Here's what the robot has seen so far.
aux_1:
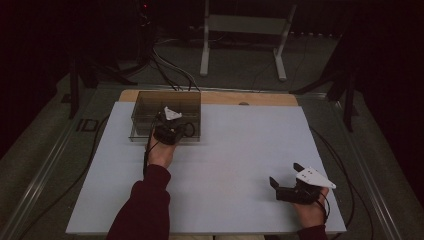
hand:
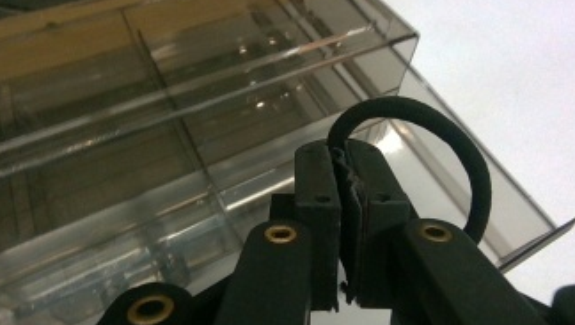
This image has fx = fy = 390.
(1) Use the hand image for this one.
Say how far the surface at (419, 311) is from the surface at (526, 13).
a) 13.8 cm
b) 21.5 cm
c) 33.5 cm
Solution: c
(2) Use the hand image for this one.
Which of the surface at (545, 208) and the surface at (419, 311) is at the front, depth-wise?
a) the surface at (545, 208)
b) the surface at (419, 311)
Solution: b
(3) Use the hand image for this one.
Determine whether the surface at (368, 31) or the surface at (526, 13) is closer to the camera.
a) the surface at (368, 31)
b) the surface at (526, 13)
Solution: a
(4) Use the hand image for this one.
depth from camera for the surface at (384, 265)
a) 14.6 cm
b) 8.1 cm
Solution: b
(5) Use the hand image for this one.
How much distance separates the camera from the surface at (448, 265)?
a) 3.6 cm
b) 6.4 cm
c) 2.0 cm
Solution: b
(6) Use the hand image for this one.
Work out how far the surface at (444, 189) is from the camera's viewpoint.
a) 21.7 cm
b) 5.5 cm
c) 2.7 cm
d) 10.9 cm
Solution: a
